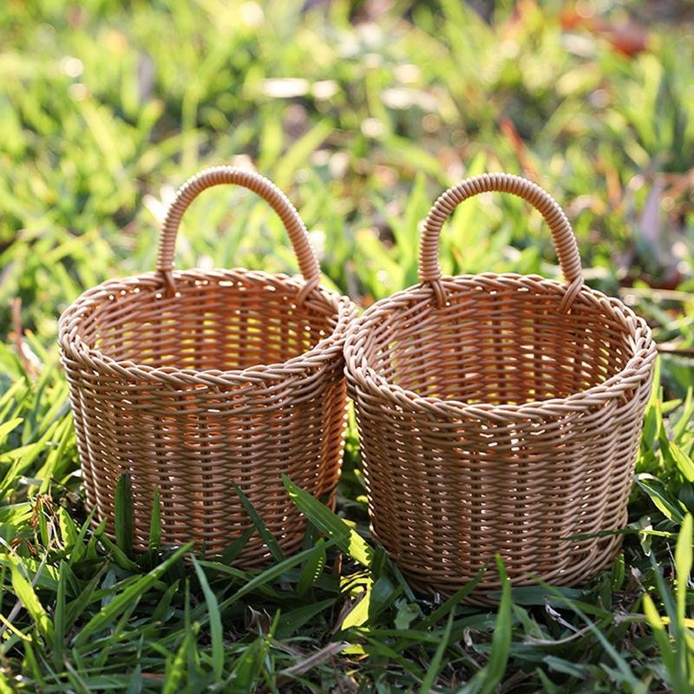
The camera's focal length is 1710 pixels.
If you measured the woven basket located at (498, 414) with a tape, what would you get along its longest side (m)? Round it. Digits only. 0.21
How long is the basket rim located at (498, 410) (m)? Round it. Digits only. 0.15
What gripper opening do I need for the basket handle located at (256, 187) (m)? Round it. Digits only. 0.08
